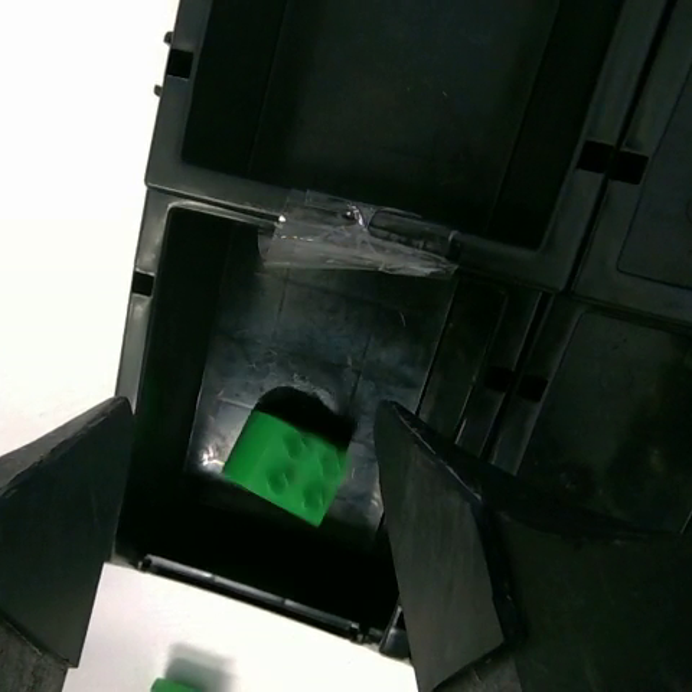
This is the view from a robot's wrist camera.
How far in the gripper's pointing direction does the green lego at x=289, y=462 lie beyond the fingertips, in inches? 1.4
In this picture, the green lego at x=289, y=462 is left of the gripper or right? right
